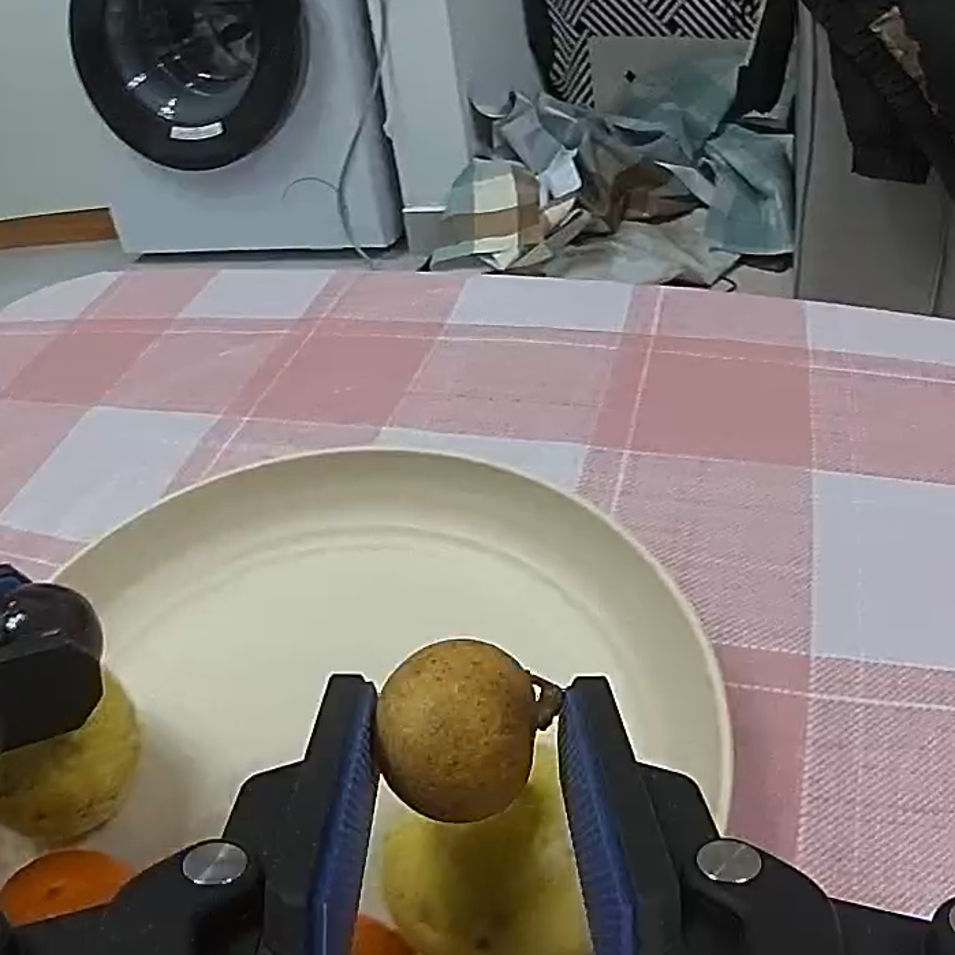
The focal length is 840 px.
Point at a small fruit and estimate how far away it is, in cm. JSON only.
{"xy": [461, 712], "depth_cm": 10.6}
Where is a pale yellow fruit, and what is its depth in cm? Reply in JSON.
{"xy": [51, 793], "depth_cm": 16.1}
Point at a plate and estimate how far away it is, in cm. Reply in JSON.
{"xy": [271, 577], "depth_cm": 24.0}
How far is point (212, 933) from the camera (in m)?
0.068
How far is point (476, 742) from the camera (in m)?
0.105
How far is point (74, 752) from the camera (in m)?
0.164
